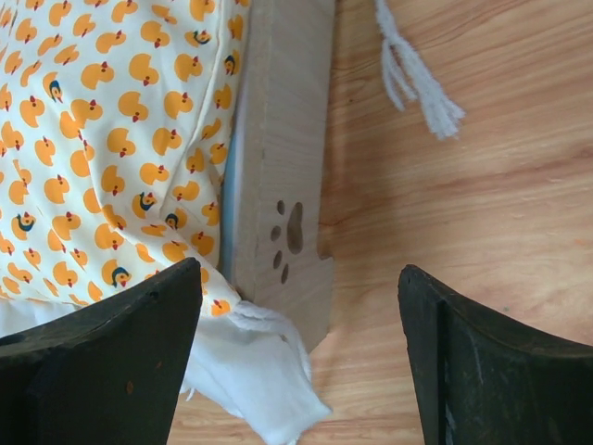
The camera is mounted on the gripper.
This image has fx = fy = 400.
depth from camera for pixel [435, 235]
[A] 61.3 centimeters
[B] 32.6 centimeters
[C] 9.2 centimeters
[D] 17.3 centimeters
B
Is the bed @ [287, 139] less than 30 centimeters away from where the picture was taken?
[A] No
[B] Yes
B
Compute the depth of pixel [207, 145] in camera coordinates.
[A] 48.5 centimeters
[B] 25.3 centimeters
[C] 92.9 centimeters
B
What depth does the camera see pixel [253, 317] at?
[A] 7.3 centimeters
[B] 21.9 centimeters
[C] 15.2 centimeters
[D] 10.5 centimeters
B
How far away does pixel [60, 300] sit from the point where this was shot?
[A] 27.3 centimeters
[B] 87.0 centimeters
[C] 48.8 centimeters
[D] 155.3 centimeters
A
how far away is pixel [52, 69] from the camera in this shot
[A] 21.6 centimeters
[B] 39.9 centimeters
A
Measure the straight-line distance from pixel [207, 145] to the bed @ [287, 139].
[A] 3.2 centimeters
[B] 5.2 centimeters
B
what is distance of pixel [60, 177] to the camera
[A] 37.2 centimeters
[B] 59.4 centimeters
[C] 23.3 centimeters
C
